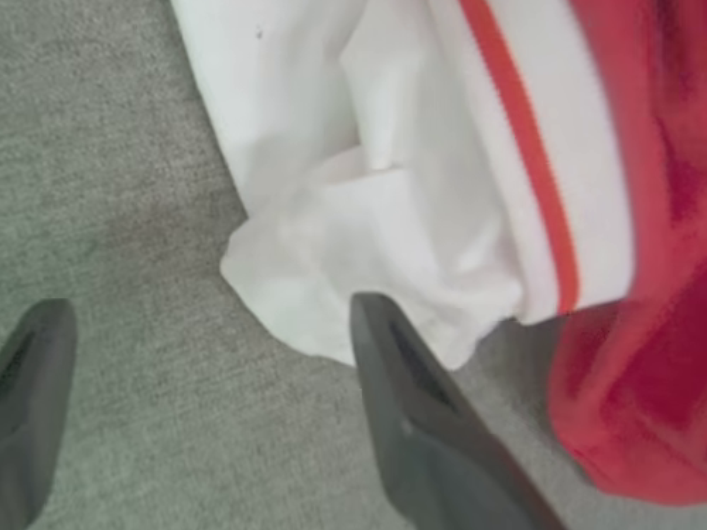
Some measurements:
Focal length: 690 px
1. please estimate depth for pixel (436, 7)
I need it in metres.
0.111 m
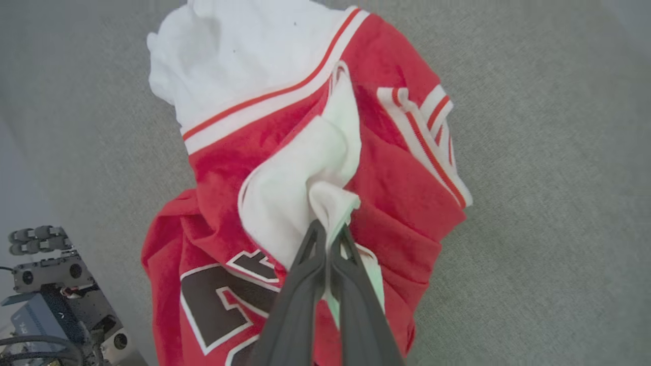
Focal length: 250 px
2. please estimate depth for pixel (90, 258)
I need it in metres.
0.210 m
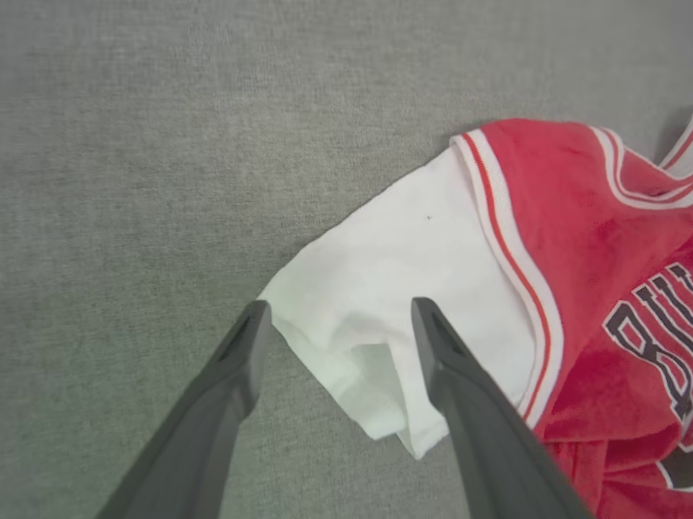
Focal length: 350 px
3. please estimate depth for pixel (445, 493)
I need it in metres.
0.172 m
